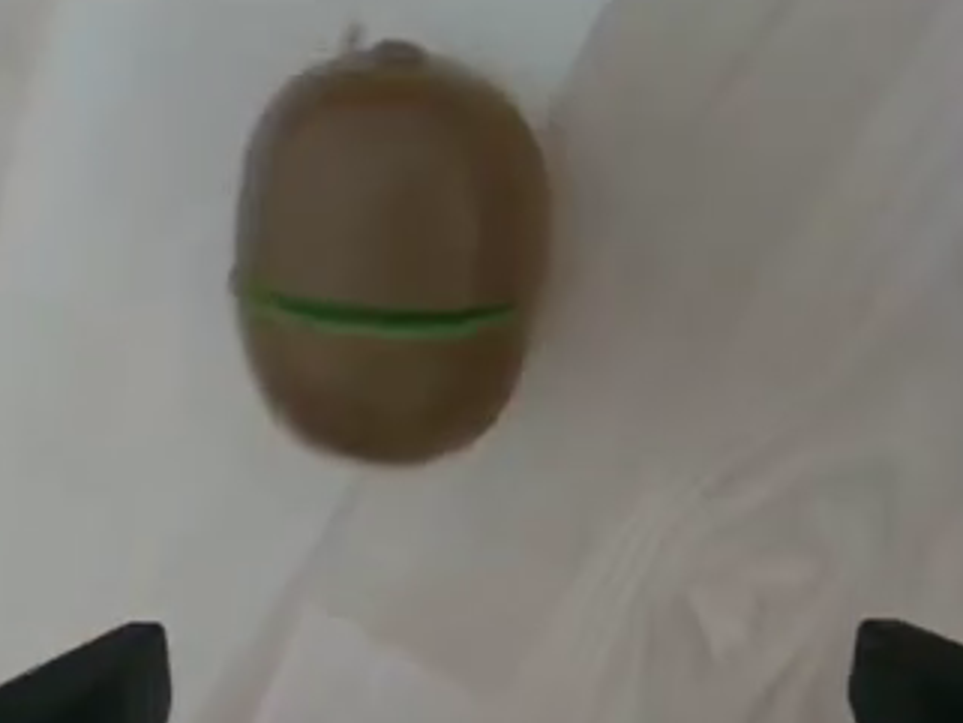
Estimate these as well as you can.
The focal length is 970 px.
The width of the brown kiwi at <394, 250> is 0.050 m.
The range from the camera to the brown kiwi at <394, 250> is 0.138 m.
